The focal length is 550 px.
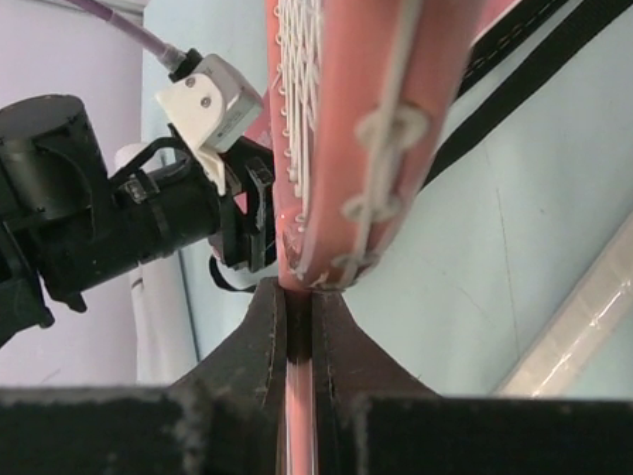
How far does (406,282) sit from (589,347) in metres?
0.145

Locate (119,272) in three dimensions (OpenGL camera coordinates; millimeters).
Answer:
(-129, -22, -358)

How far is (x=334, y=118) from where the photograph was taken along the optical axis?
0.213ft

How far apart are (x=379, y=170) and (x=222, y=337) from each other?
0.575 meters

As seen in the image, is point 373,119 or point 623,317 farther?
point 623,317

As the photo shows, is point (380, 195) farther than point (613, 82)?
No

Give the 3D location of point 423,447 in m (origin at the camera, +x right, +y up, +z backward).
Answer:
(0.006, -0.012, -0.032)

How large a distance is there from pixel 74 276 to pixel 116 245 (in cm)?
3.2

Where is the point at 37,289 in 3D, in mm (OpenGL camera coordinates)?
(-168, -31, -328)

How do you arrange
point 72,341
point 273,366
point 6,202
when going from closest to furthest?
point 273,366
point 6,202
point 72,341

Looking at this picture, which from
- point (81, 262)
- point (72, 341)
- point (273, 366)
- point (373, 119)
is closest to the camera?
point (373, 119)

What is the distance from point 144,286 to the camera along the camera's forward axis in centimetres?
67.5

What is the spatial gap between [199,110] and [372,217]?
0.252 m

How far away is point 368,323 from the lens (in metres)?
0.425

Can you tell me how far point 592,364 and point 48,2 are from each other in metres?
0.941

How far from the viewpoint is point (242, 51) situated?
61.5 centimetres

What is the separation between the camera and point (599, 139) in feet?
0.932

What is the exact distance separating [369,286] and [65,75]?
28.02 inches

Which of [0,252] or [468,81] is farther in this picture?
[468,81]

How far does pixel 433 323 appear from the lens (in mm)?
372

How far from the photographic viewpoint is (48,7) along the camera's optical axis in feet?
2.876

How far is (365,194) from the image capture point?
0.248 feet

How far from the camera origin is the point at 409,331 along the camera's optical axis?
0.389m
